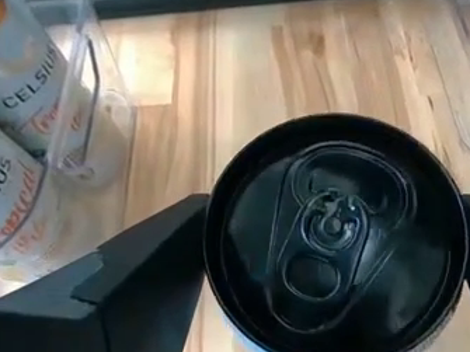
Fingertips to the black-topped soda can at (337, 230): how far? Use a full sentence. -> Measured at the fingertips, my distance to the black-topped soda can at (337, 230) is 1.6 cm.
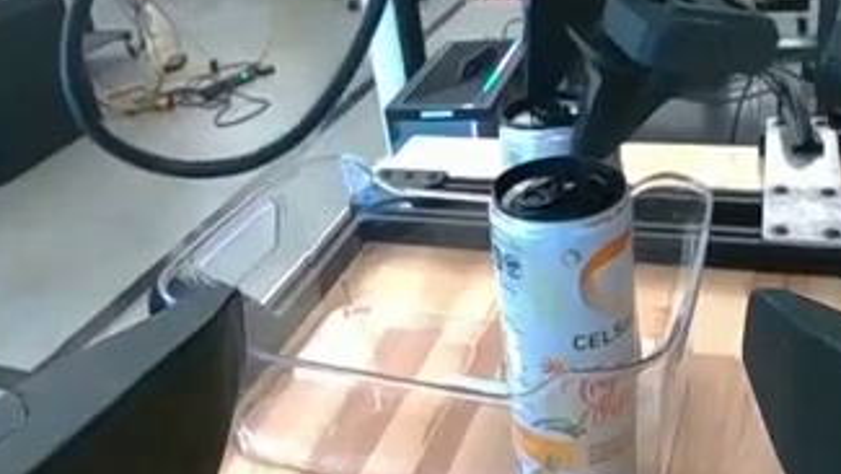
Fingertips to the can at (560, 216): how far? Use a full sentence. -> Measured at the fingertips, my distance to the can at (560, 216) is 21.8 cm.
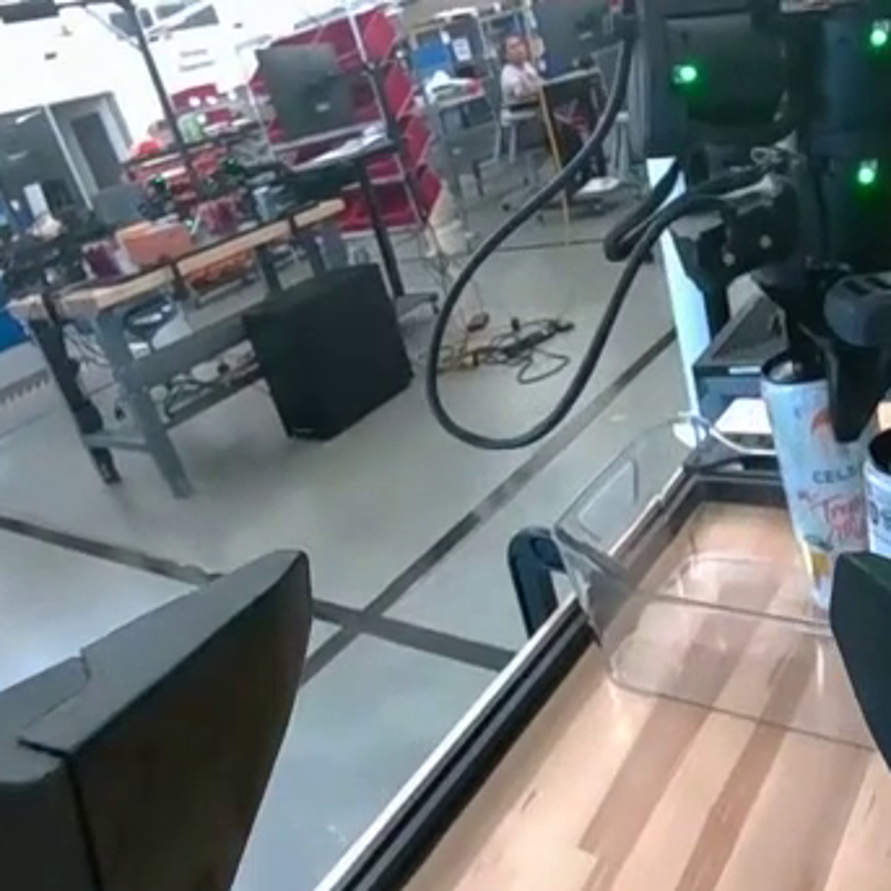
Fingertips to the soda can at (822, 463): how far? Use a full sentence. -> Measured at the fingertips, my distance to the soda can at (822, 463) is 35.9 cm.
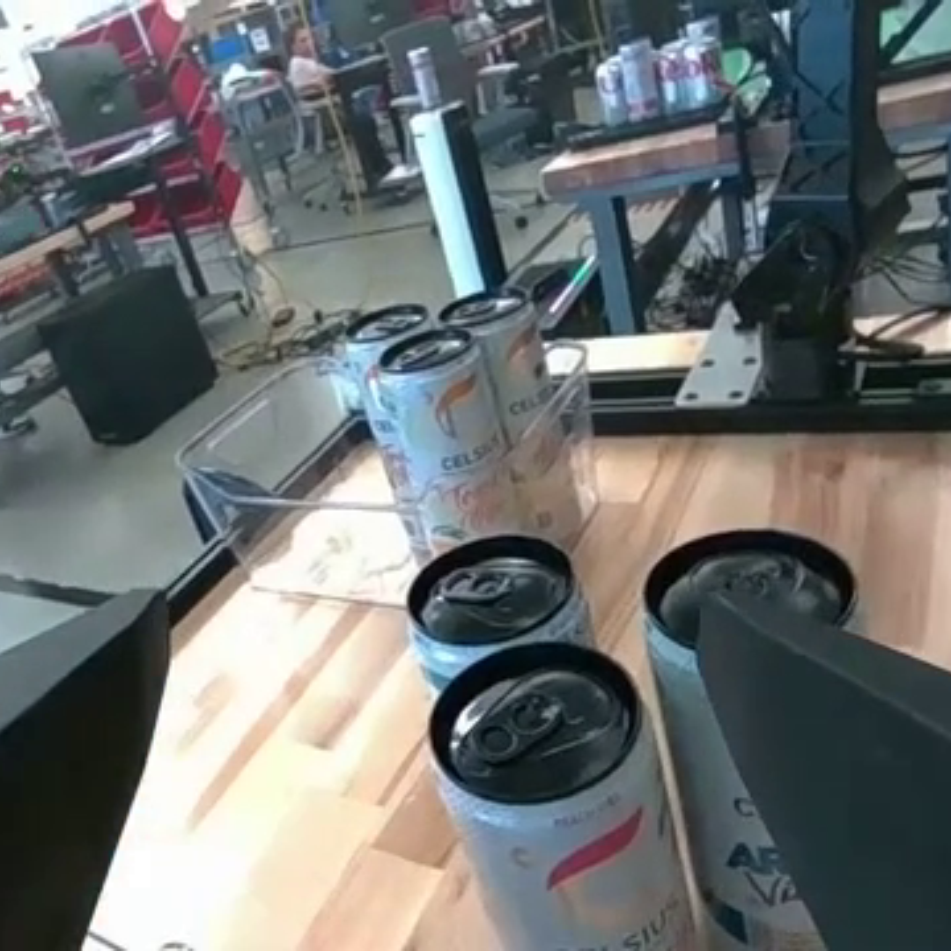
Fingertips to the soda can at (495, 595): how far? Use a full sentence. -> Measured at the fingertips, my distance to the soda can at (495, 595) is 16.0 cm.
